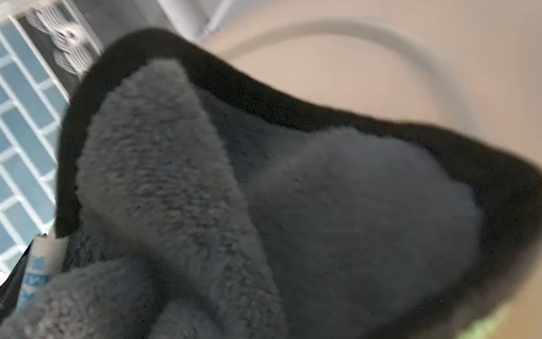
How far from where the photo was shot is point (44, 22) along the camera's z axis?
702mm

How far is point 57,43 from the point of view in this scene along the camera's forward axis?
0.71 metres

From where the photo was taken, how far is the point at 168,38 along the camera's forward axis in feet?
0.29

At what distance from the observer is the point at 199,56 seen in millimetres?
90

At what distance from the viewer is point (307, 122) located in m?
0.09

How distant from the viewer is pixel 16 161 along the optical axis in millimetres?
619

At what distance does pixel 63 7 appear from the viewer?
2.384 feet
